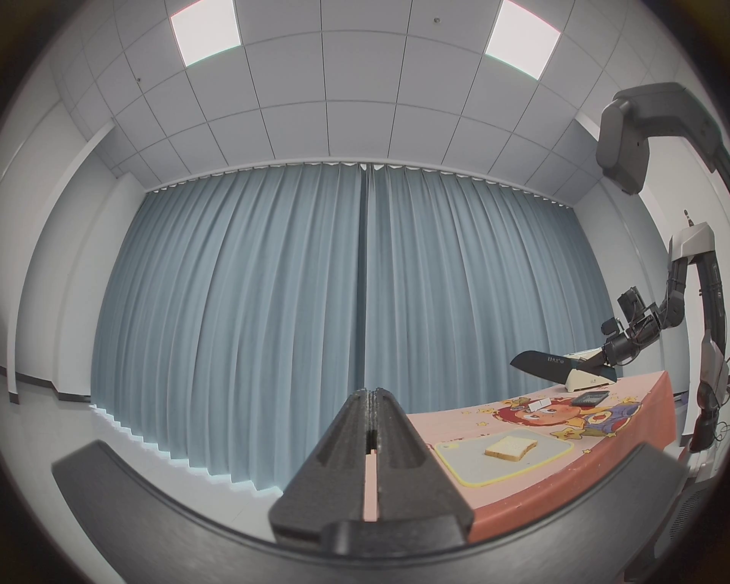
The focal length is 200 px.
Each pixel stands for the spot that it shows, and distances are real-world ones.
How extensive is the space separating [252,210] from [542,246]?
293.2 cm

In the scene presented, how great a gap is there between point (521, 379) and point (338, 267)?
1657 millimetres

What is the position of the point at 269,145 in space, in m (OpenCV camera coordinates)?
(-0.963, -1.483, 1.607)

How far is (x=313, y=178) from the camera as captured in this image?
5.754 feet

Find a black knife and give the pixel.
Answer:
(552, 366)

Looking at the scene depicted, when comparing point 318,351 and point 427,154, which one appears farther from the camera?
point 427,154

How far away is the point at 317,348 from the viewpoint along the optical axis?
1209mm

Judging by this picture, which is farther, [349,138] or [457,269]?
[349,138]

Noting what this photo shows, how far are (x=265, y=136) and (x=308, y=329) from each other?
1884 mm

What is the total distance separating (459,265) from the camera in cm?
150.5

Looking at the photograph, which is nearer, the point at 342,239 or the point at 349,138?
the point at 342,239

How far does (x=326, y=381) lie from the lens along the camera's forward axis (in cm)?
114.3

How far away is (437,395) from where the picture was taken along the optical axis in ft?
3.83

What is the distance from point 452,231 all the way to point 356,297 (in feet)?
3.44

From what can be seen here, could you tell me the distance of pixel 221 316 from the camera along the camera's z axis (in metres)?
1.25

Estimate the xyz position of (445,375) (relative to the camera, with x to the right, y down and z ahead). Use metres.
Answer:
(0.542, 0.570, 1.224)

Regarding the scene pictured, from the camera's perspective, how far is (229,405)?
41.03 inches

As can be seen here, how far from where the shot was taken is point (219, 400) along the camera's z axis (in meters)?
1.05
